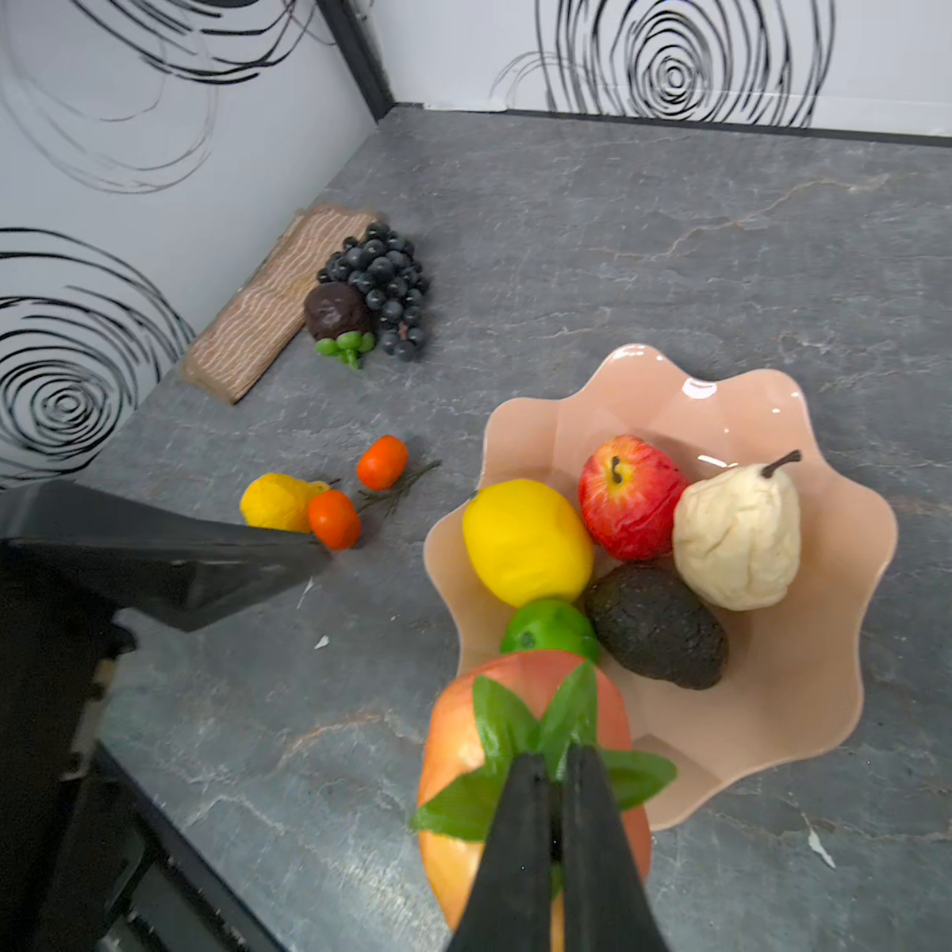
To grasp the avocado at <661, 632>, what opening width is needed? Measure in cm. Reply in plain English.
Close to 5.2 centimeters.
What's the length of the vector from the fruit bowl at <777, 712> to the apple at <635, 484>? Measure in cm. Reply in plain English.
Best guess: 12.8 centimeters.
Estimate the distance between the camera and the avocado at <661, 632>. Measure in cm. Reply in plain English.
Roughly 27.4 centimeters from the viewpoint.
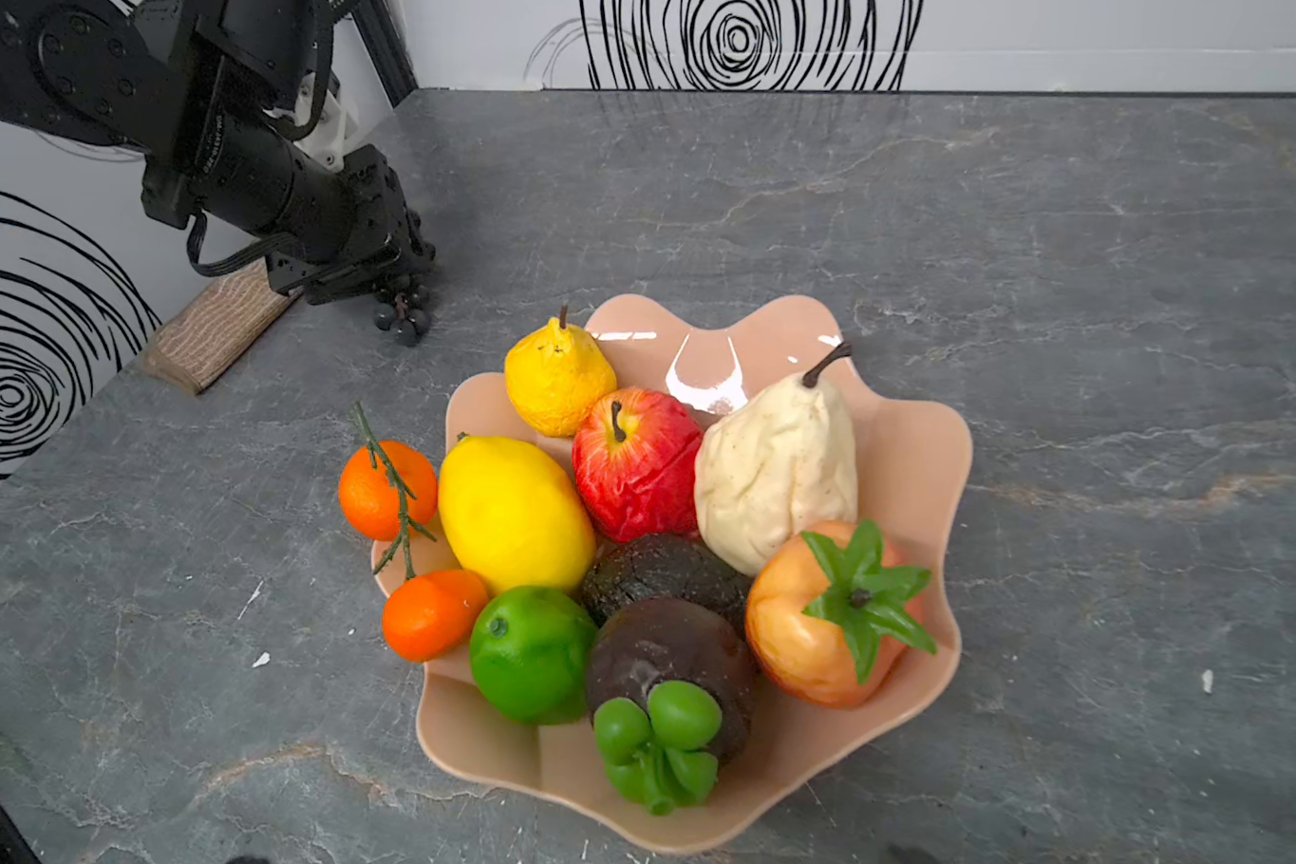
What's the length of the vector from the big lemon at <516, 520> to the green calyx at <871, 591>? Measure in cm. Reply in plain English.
Best guess: 14.0 centimeters.
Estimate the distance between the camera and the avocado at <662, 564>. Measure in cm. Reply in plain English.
Roughly 26.0 centimeters from the viewpoint.
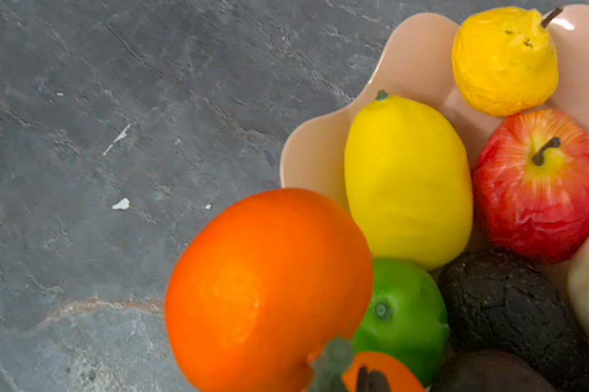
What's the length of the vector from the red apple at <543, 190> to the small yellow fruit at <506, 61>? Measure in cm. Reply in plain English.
Best guess: 5.9 centimeters.
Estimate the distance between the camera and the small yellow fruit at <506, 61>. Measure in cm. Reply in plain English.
Roughly 21.9 centimeters from the viewpoint.
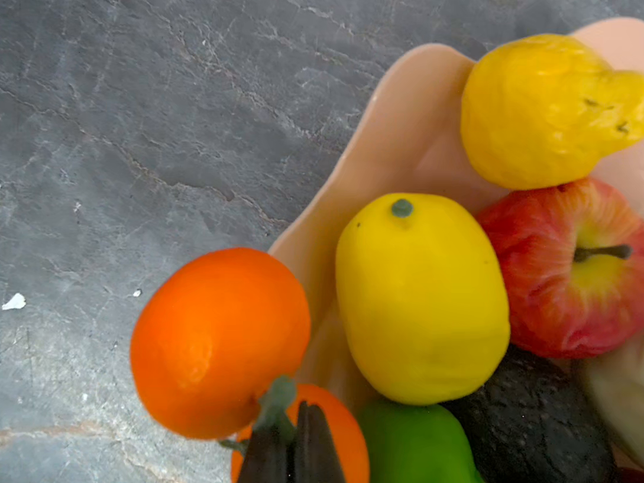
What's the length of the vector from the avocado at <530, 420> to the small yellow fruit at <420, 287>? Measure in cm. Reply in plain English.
Best guess: 8.0 centimeters.
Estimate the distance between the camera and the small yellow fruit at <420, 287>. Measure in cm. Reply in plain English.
Roughly 12.1 centimeters from the viewpoint.
